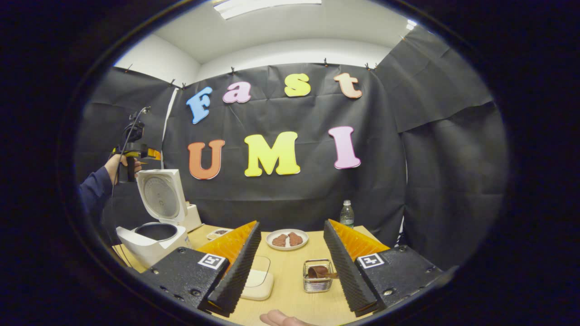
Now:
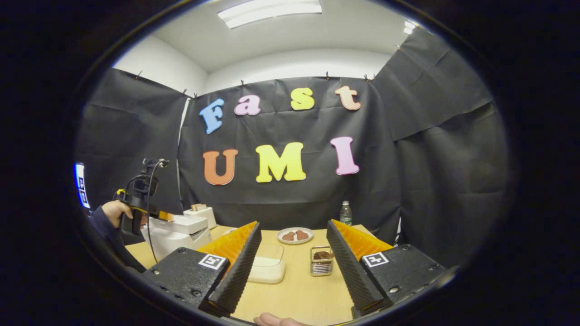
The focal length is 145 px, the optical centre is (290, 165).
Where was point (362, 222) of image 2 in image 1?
[363, 222]
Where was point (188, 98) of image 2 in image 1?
[176, 88]
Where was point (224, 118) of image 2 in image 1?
[211, 107]
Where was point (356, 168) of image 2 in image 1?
[357, 162]
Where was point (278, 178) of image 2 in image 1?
[269, 172]
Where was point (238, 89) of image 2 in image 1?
[227, 77]
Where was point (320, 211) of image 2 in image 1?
[316, 210]
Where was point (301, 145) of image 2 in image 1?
[295, 134]
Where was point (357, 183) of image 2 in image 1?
[357, 179]
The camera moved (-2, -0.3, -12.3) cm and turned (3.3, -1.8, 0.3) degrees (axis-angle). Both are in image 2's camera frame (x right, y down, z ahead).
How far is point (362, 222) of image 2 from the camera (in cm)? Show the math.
Same point in image 1: (363, 222)
Lens distortion: too large to triangulate
Depth by eye ≈ 88.9 cm
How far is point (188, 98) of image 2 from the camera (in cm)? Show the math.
Same point in image 1: (176, 88)
Lens distortion: too large to triangulate
Depth by eye ≈ 106.7 cm
